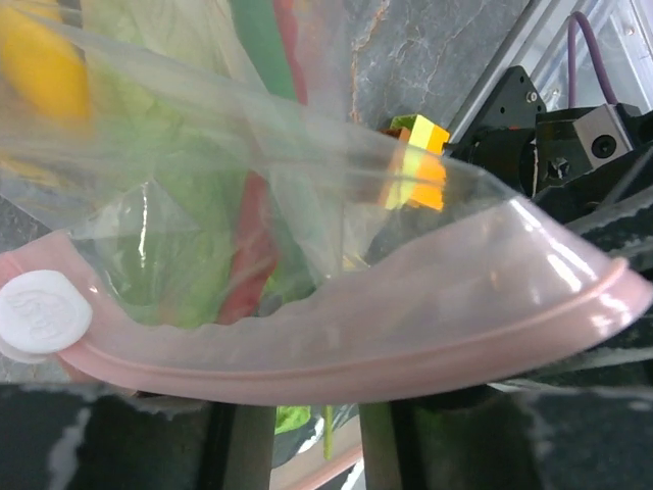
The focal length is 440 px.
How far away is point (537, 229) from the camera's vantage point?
0.054m

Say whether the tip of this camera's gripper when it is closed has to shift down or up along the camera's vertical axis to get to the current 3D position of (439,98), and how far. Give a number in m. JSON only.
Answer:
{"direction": "up", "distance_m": 0.151}

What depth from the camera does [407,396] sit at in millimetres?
60

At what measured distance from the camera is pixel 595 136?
0.289m

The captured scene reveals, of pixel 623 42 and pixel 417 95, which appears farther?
pixel 623 42

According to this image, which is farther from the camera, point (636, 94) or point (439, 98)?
point (636, 94)

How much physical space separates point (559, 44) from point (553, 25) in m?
0.022

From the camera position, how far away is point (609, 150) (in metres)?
0.285

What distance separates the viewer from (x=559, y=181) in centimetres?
32.0

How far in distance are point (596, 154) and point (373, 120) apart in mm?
164

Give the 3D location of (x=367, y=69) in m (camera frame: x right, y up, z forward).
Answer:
(0.033, 0.141, 0.356)

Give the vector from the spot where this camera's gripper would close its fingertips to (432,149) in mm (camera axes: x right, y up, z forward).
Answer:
(90, 97, 214)

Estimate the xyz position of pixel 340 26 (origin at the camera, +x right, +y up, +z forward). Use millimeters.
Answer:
(10, 167, 337)

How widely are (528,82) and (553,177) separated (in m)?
0.165

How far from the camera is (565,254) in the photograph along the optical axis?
2.08 inches

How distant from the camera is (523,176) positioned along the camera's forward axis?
363 millimetres

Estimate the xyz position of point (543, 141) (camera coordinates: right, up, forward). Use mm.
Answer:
(161, 77, 329)

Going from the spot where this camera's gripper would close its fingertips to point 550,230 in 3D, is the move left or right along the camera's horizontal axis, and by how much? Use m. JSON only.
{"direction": "right", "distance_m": 0.031}

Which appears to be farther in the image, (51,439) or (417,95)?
(417,95)

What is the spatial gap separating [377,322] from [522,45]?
0.472 m

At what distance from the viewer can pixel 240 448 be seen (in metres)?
0.068

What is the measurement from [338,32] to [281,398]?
32.8 cm

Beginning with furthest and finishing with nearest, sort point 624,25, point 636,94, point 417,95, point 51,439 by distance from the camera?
point 636,94
point 624,25
point 417,95
point 51,439

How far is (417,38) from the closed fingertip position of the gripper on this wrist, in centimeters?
31.1

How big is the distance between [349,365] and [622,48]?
634 mm

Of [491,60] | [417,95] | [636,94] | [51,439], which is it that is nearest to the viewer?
[51,439]

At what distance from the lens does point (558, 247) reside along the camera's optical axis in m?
0.053
